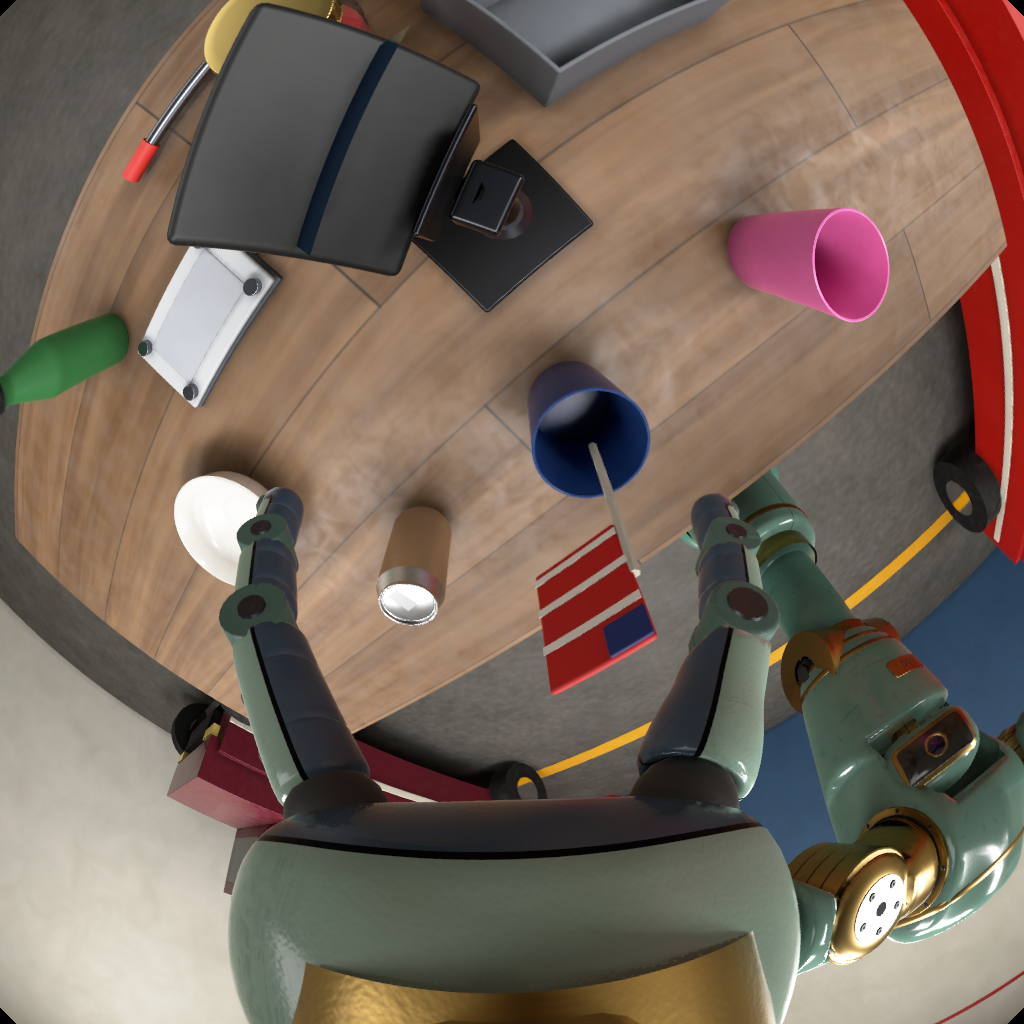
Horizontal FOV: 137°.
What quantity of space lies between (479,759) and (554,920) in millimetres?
3114

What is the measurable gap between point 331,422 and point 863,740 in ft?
1.97

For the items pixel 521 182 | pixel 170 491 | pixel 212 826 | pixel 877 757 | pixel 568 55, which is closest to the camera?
pixel 521 182

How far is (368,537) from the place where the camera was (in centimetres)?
46.0

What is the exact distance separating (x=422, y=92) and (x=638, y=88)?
0.25 meters

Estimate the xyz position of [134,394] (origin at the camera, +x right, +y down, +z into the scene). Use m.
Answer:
(-0.424, -0.132, 0.338)

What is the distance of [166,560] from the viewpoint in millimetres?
468

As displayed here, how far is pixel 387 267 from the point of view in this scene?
0.17 m

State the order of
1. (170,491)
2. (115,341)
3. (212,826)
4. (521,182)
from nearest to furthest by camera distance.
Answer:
(521,182)
(115,341)
(170,491)
(212,826)

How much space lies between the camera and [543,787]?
8.722 ft

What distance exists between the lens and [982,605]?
1.87 m

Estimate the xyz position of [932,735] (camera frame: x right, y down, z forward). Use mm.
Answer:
(364, 193, 206)

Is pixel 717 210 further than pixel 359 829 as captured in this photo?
Yes

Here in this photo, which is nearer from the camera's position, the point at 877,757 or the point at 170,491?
the point at 877,757

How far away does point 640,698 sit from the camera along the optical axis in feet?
7.46

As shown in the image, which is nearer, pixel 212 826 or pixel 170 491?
pixel 170 491

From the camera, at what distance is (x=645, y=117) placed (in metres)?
0.24

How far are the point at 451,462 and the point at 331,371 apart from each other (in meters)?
0.15

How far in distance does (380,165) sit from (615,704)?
258.4cm

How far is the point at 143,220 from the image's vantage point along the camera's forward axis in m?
0.24

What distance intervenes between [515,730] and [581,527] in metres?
2.33

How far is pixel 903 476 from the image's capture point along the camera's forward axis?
1503mm

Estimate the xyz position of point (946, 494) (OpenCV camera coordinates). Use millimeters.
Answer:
(2306, -93, 1444)
